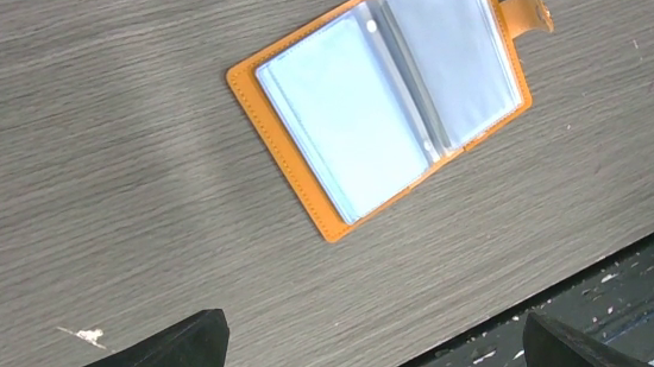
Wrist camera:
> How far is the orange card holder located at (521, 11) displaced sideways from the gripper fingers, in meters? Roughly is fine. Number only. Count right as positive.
0.08
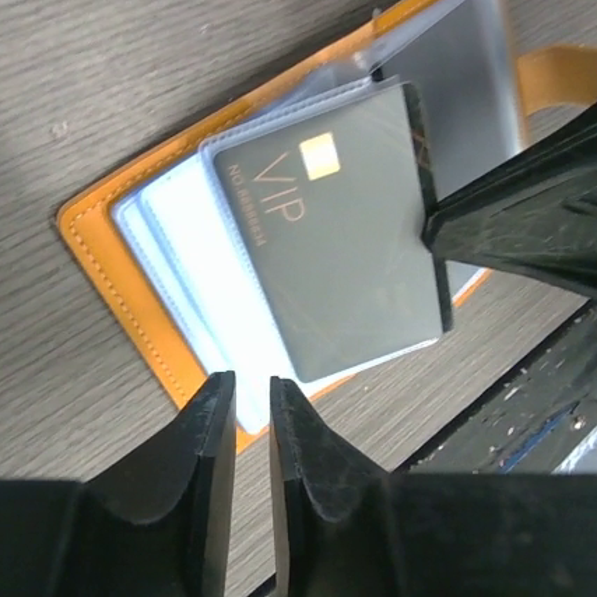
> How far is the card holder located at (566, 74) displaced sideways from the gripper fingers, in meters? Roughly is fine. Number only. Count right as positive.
0.11
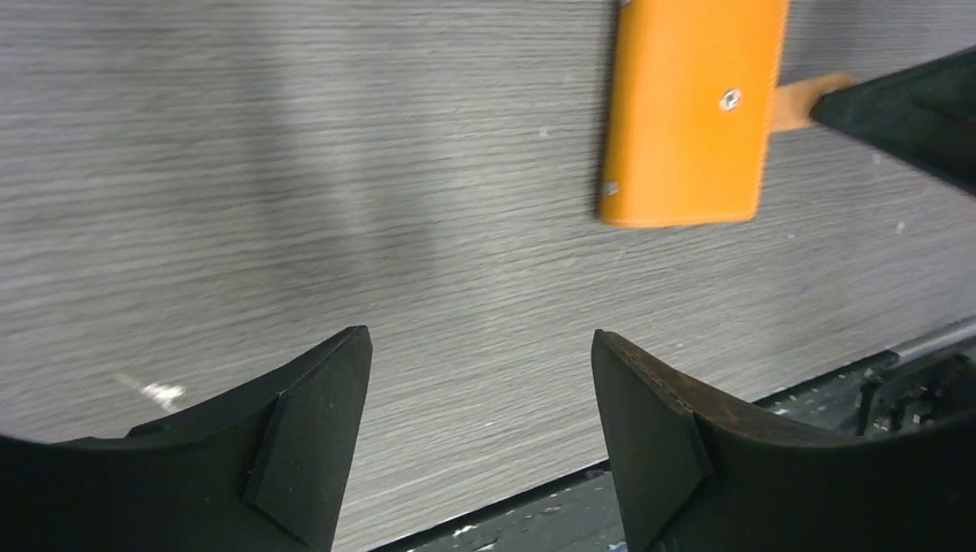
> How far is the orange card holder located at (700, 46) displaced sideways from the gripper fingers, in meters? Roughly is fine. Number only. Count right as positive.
0.09
